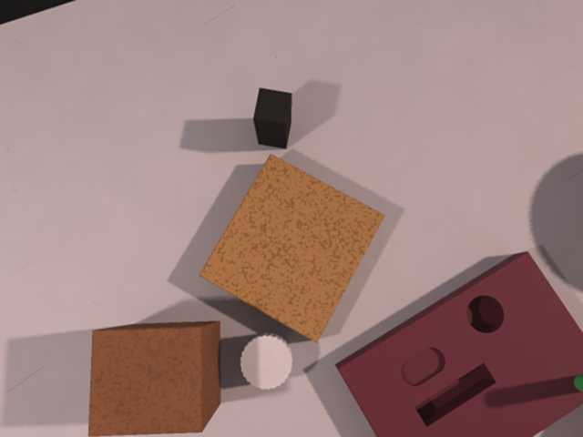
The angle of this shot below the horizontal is 80°.
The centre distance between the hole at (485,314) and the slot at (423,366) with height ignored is 5.9 cm.
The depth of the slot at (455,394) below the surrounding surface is 1.9 cm.
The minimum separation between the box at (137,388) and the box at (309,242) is 2.3 cm.
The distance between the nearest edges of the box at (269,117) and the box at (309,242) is 1.3 cm.
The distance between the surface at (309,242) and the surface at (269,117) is 9.4 cm.
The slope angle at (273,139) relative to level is 90°.
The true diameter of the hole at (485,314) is 2.7 cm.
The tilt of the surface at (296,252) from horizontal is 0°.
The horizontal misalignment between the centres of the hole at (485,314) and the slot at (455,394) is 6.1 cm.
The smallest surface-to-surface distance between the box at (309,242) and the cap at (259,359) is 1.0 cm.
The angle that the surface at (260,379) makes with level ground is 0°.
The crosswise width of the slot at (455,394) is 1.6 cm.
